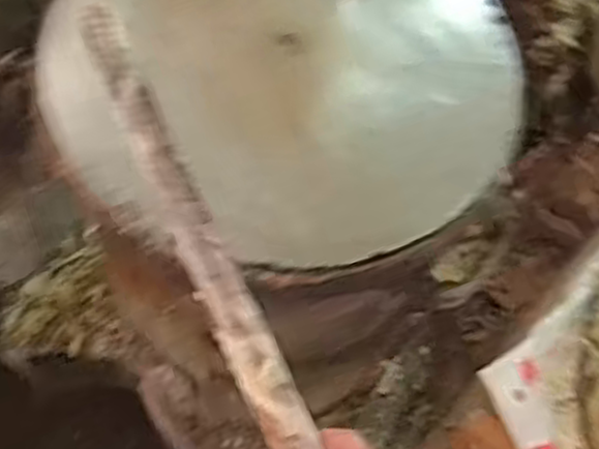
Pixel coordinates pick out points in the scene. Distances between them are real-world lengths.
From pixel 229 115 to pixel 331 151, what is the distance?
82mm

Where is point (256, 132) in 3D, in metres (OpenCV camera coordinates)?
(-0.033, -0.069, 0.606)

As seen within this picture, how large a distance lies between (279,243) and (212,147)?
90 mm

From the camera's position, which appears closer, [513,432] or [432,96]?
[432,96]

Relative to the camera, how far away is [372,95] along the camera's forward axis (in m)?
0.62

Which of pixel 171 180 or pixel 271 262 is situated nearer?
pixel 171 180

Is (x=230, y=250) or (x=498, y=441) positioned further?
(x=498, y=441)

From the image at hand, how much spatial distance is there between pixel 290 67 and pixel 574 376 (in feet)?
1.27

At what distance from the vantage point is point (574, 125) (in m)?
1.46

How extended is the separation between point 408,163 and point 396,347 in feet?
2.24

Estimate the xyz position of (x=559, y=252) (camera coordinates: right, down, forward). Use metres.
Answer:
(0.410, 0.045, 1.272)

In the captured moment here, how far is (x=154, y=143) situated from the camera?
0.48 metres

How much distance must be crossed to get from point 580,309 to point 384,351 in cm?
50.1

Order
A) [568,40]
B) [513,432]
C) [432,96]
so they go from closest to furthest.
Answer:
[432,96]
[513,432]
[568,40]

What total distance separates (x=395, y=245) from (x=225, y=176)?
135 millimetres

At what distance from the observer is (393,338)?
1.24 metres

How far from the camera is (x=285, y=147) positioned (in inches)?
23.81

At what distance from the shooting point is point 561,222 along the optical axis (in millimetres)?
1241

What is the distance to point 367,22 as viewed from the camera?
26.00 inches

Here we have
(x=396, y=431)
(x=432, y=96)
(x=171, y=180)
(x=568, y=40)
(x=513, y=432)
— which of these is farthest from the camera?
(x=568, y=40)

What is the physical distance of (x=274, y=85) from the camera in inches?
24.43

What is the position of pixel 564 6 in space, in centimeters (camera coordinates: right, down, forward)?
(44.8, -36.8, 134.8)

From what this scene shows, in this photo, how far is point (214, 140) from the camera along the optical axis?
1.963 ft
